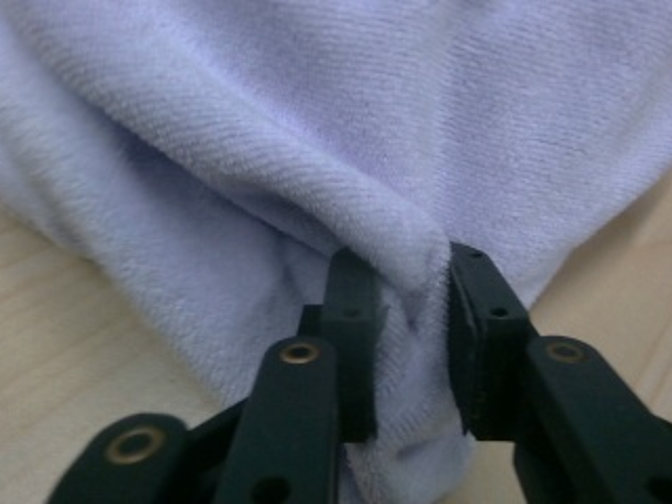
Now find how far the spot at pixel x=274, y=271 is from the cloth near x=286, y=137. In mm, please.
I'd say 31 millimetres.
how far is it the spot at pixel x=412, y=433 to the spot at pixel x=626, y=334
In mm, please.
Straight line: 85 millimetres.
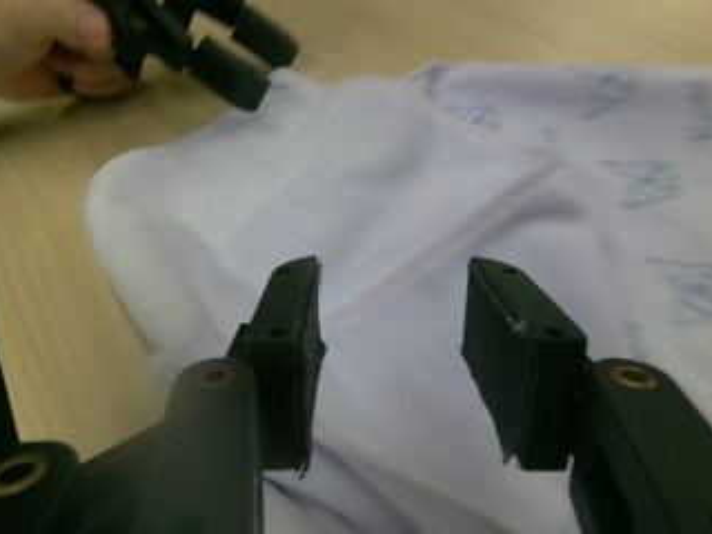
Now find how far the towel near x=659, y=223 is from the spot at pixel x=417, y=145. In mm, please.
I'd say 111 millimetres.
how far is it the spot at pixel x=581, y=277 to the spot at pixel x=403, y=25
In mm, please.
Straight line: 207 millimetres.
